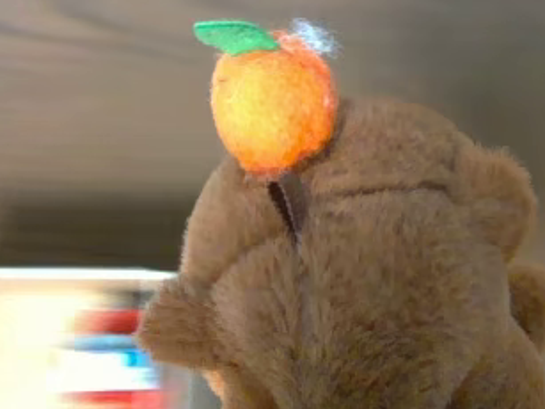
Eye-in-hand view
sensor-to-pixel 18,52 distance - 45 cm
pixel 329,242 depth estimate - 8 cm
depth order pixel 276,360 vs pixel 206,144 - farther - pixel 206,144
